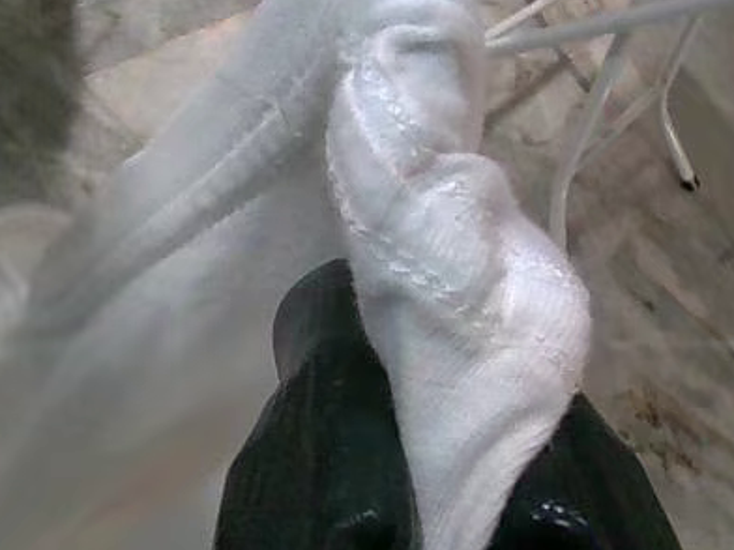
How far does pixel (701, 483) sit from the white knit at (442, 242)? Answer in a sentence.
The actual distance between the white knit at (442, 242) and pixel (701, 483) is close to 1225mm.

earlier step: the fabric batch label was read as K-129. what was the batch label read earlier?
K-129

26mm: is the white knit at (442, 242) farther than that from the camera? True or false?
true

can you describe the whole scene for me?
twisted white fabric with visible stitching runs down between two dark gripper fingers at the bottom. more white cloth spreads out blurrily on the left, and some thin white rods or wires are at the upper right. the background is a mottled grayish-brown surface with some dark marks.

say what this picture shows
a dark gripper is holding a twisted piece of white fabric, with more white cloth on the left and a mottled grayish surface behind it.

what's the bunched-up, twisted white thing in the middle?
a piece of white knit fabric

